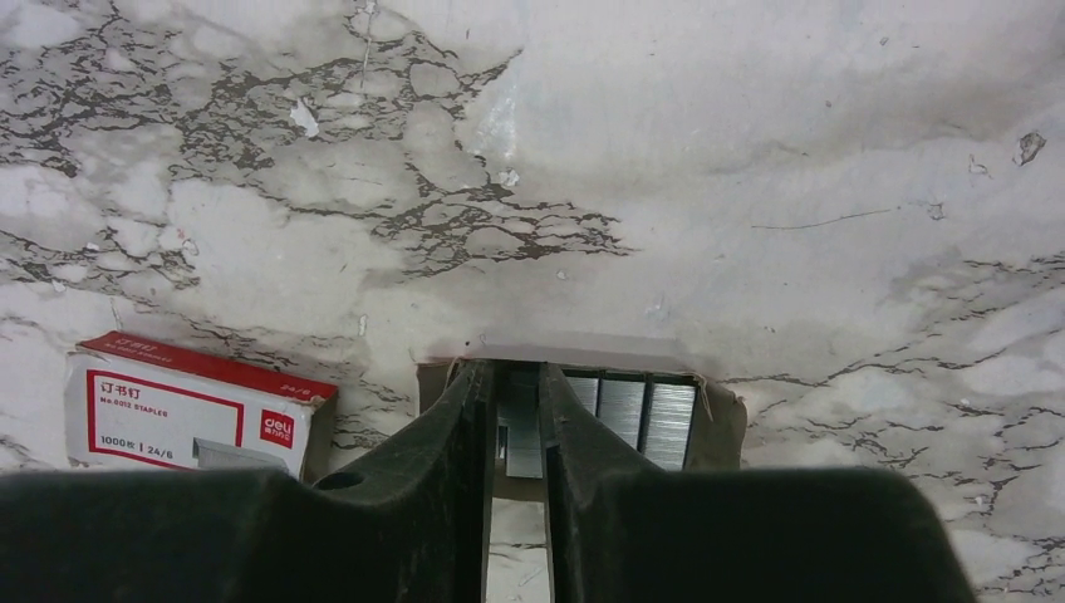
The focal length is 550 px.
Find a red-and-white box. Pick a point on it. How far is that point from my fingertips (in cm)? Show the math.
Where the fingertips would meet: pixel (516, 374), depth ≈ 14.9 cm
Red-and-white box: pixel (171, 407), depth ≈ 14.9 cm
Ahead = object depth − fingertip depth = 14.9 − 14.9 = 0.0 cm
Right of the fingertips ≈ -9.6 cm
Down from the fingertips ≈ 1.0 cm
Total distance = √(ahead² + right² + down²) = √(0.0² + (-9.6)² + 1.0²) = 9.7 cm
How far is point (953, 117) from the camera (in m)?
0.135
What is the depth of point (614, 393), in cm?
15.5
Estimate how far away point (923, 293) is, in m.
0.148
